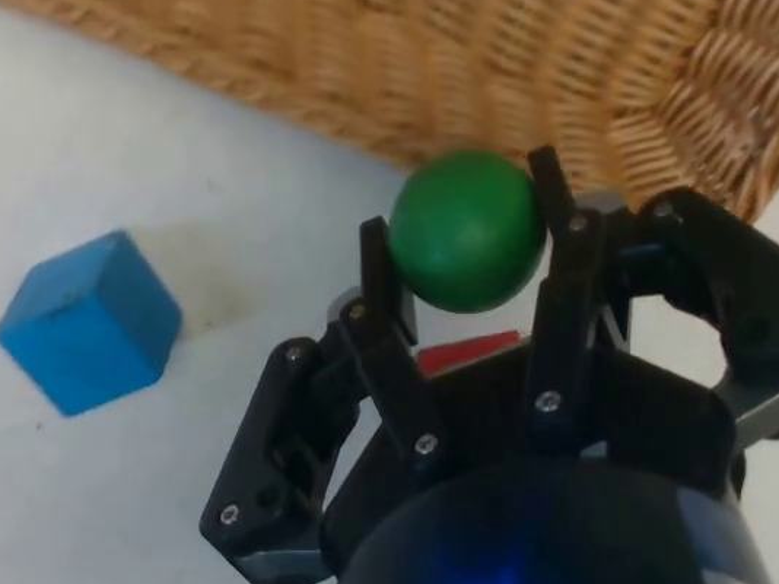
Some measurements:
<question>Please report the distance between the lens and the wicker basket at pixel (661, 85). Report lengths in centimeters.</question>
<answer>About 32.6 centimeters</answer>
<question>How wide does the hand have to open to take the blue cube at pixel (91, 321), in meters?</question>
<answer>About 0.067 meters</answer>
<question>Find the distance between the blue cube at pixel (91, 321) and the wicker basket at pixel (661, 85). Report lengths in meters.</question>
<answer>About 0.233 meters</answer>
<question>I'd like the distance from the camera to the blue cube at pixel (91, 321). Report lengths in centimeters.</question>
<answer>About 35.0 centimeters</answer>
